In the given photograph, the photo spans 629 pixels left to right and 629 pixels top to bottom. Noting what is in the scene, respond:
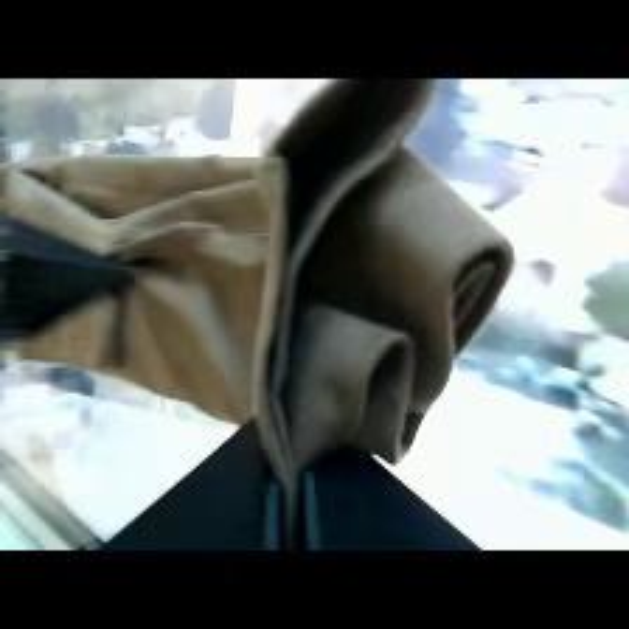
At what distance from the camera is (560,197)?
0.308 metres

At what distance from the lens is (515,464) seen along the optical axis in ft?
1.099

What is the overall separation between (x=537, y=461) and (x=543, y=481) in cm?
1.0

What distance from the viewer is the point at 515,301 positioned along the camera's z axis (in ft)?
1.071

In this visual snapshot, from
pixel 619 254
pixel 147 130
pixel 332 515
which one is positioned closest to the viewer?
pixel 332 515

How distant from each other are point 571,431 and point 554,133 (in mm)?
144

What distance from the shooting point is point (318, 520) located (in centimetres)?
10.8

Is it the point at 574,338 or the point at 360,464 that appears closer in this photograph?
the point at 360,464

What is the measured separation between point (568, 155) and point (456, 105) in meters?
0.068

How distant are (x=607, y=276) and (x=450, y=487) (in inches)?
5.51

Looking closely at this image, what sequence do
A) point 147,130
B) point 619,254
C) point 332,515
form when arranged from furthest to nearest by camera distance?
point 147,130, point 619,254, point 332,515

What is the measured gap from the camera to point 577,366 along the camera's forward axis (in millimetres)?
308

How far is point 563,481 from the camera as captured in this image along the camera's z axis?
1.045 ft

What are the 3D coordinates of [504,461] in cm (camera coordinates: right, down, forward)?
(12.2, 5.9, 33.9)

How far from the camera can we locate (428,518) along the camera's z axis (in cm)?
10.9

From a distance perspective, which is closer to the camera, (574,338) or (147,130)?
(574,338)

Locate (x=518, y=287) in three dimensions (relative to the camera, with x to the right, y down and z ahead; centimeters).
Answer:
(12.3, -3.1, 32.4)

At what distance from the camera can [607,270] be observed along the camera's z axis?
0.295 meters

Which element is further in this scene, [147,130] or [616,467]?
[147,130]

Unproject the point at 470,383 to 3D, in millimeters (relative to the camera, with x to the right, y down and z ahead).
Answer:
(107, 18, 348)

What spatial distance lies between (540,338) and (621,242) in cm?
5.7

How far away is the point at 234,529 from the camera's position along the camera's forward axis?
10.3 cm

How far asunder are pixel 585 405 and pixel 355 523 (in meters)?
0.244
